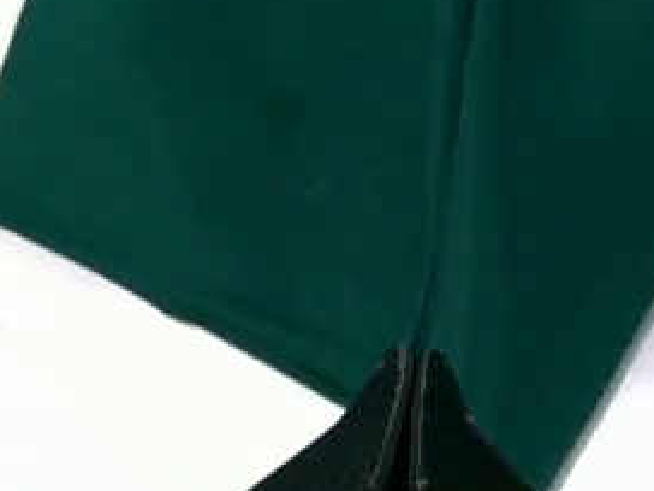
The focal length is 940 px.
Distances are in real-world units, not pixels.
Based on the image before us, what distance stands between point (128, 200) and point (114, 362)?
5.5 centimetres

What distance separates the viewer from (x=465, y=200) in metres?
0.290

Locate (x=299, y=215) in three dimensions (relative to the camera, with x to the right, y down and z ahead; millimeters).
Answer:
(-8, -10, 307)

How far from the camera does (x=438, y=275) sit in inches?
11.59

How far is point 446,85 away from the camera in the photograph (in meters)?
0.288

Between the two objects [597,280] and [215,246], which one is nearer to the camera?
[597,280]

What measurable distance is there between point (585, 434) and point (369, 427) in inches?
8.18

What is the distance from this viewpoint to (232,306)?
1.041ft

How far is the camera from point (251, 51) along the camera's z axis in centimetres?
30.5

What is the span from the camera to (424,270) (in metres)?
0.298

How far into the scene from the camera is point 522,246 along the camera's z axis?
287 mm

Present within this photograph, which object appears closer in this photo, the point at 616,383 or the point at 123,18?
the point at 616,383

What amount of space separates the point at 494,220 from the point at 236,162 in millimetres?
85

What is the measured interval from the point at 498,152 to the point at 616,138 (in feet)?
0.119

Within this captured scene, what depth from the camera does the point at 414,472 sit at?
0.310ft

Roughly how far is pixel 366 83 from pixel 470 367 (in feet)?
0.311

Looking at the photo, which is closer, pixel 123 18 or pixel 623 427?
pixel 623 427

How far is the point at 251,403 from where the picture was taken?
32.1cm

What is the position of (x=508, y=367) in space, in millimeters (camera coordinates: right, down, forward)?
(58, 38, 292)

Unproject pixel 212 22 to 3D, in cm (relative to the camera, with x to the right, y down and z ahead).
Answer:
(-3.5, -7.1, 30.8)

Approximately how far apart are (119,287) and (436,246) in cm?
10.9
